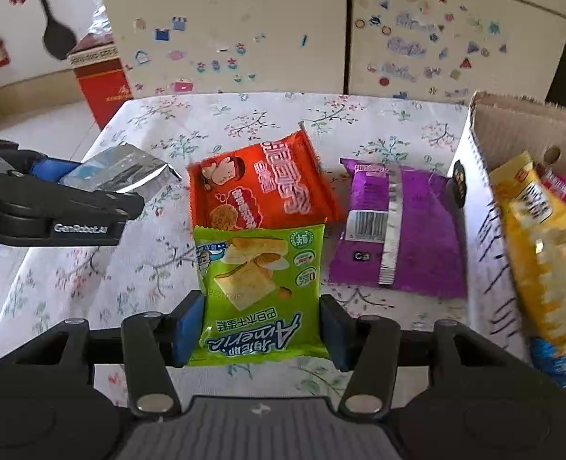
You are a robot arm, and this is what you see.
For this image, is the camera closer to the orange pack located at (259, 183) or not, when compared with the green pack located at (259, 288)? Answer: No
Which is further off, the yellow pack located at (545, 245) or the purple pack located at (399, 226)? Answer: The purple pack
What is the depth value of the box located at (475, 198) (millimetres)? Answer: About 212 mm
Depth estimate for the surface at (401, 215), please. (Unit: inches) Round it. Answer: About 9 in
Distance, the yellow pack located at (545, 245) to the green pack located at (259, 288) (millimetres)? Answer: About 130 mm
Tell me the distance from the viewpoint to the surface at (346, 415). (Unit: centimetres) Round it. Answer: About 6 cm
